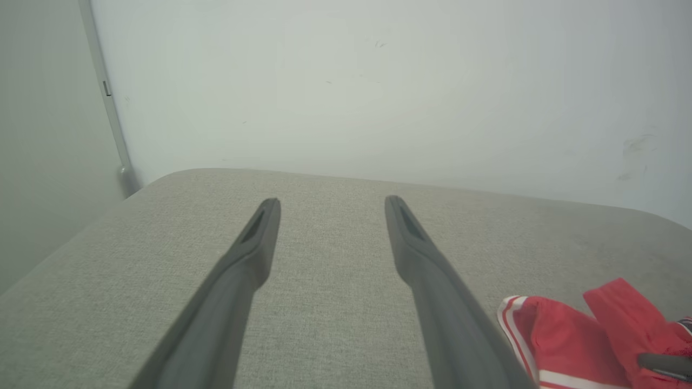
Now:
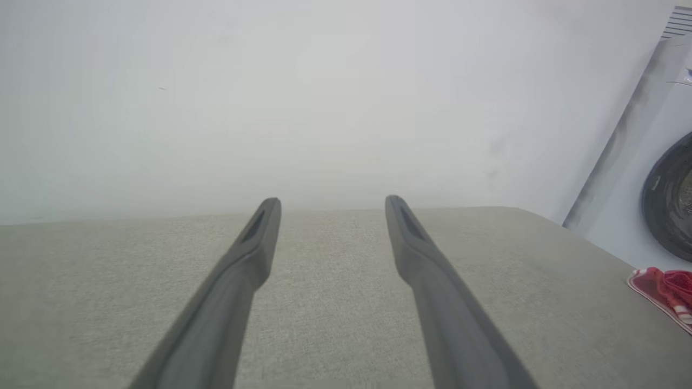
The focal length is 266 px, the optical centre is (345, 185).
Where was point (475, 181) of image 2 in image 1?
[602, 180]
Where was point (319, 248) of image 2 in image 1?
[449, 207]
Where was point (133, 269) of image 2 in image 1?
[327, 199]
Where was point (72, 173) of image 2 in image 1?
[262, 140]
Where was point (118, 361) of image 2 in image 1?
[338, 242]
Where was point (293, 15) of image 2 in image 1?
[436, 19]
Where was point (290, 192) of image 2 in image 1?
[412, 170]
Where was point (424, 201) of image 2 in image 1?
[539, 194]
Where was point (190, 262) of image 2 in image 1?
[360, 201]
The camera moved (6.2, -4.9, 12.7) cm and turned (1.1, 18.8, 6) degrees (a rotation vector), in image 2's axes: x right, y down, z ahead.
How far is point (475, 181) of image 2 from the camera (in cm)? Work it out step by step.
In image 1: (602, 180)
Lens distortion: too large to triangulate
Estimated depth ~ 79.7 cm
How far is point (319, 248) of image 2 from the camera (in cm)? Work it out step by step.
In image 1: (449, 207)
Lens distortion: small
With the camera's turn undone = (449, 207) rotated by (-1.1, -18.8, -6) degrees = (359, 205)
Shift in y = 205 - 248 = -43 px
Pixels from centre = 205 - 185 = 20 px
Depth = (focal length * move down - pixels from centre * move ahead) / shift = (266 * (-4.9) - 20 * 12.7) / (-43) = (-1303.4 - 254) / (-43) = -1557.4 / (-43) = 36.2 cm
